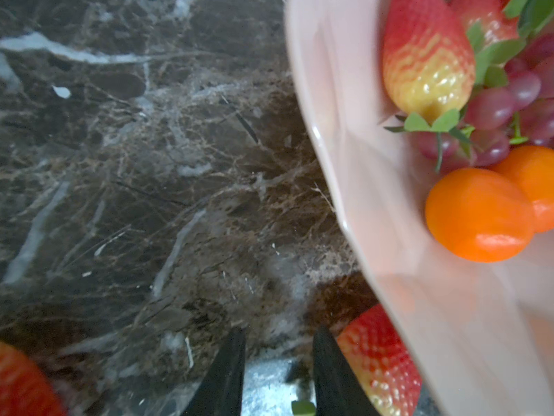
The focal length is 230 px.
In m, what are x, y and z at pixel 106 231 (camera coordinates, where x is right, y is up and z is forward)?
(-0.073, -0.009, 0.101)

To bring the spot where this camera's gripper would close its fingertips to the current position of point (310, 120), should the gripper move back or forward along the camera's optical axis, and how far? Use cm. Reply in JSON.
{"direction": "back", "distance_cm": 4.3}

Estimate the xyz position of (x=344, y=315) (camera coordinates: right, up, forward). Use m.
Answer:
(0.035, -0.053, 0.121)

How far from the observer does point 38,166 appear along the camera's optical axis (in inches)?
3.82

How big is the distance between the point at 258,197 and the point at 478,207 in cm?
9.7

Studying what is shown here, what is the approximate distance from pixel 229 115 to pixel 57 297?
0.337 feet

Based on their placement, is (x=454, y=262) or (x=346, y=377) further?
(x=454, y=262)

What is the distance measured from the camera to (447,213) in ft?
0.339

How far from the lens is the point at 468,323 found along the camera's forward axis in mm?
96

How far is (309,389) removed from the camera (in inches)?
4.53

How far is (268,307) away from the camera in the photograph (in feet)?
0.372

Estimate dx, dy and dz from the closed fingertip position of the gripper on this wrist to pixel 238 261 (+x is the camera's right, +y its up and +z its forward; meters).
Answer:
(-0.019, 0.027, 0.018)

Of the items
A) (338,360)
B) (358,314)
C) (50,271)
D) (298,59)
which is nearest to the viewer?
(298,59)

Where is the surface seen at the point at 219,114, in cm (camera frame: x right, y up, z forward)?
(-2.8, 4.3, 11.4)

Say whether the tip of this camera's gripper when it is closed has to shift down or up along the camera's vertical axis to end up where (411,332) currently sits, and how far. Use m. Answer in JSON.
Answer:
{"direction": "up", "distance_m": 0.019}

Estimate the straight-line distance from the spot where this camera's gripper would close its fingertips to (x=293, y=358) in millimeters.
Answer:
28

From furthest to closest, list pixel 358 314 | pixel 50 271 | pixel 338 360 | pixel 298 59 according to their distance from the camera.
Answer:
1. pixel 358 314
2. pixel 50 271
3. pixel 338 360
4. pixel 298 59

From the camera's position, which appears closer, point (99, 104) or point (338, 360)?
point (338, 360)

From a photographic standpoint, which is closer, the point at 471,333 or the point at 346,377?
the point at 346,377

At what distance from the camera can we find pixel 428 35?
90mm

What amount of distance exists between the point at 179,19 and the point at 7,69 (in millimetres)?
73

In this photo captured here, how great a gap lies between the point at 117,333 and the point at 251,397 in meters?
0.066

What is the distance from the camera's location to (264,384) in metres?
0.111

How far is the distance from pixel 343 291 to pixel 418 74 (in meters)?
0.098

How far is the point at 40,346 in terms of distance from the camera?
3.68 inches

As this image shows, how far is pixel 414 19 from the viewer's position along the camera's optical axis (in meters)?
0.094

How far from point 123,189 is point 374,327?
0.408ft
